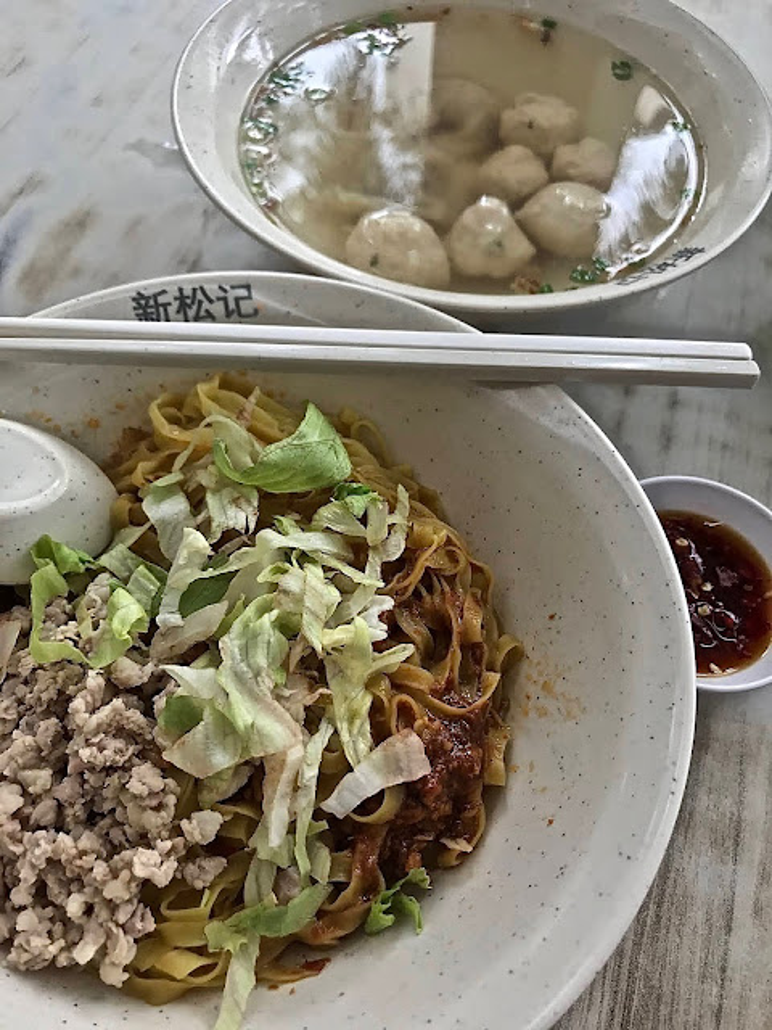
Relative to the camera, the clear soup sits at a depth of 0.43m.
Measured from the camera, the point at (730, 12) is 0.49m away.
When the point at (525, 396) and the fish ball at pixel (399, 248) are compared by distance to the camera, the closer is the point at (525, 396).
Comparing the point at (740, 28) with the point at (743, 453), the nearer to the camera is the point at (743, 453).
From the fish ball at pixel (399, 248) to the point at (525, 396) it is 0.09m.
